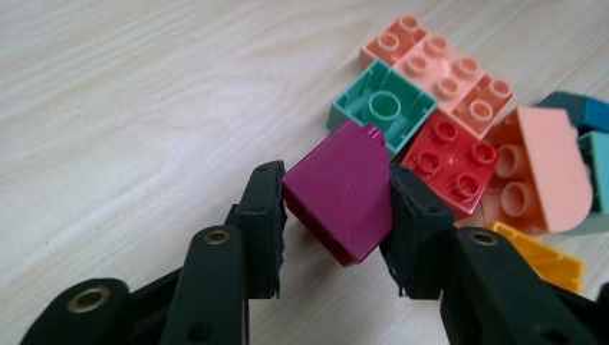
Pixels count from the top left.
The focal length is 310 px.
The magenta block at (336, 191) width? It measures about 0.032 m.
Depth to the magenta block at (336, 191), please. 0.090 m from the camera.
